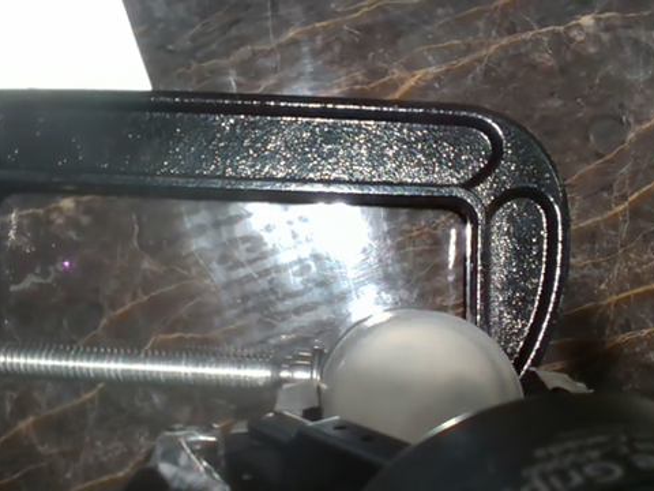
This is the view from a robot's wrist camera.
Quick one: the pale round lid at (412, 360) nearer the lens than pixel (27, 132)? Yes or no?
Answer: Yes.
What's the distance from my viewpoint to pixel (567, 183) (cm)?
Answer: 28.5 centimetres.
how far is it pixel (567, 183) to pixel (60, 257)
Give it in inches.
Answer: 9.2 inches.
